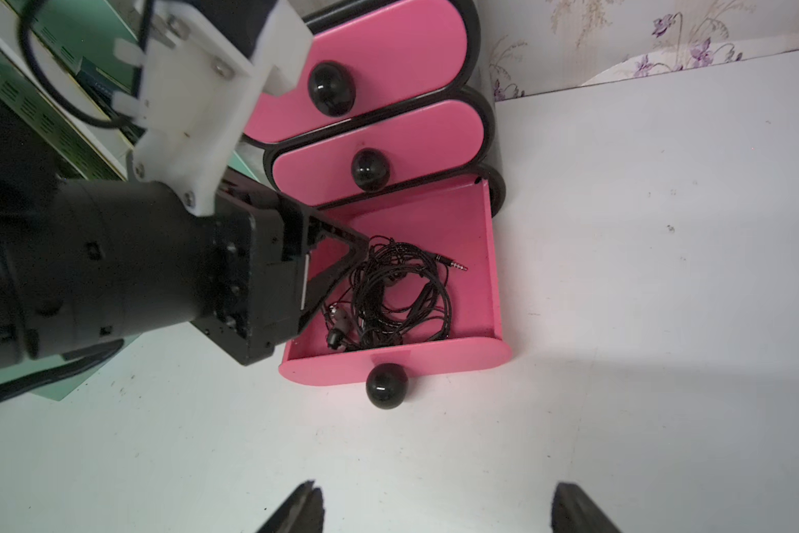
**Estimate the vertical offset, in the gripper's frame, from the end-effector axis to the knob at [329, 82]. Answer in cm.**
Move the gripper 10.8 centimeters up.

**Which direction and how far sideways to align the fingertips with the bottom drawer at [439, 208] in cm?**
For the bottom drawer at [439, 208]: 0.6 centimeters right.

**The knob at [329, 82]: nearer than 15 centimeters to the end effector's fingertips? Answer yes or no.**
no

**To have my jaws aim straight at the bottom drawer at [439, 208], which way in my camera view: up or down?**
Up, toward the bottom drawer at [439, 208].

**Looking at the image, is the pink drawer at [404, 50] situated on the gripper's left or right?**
I'm going with left.

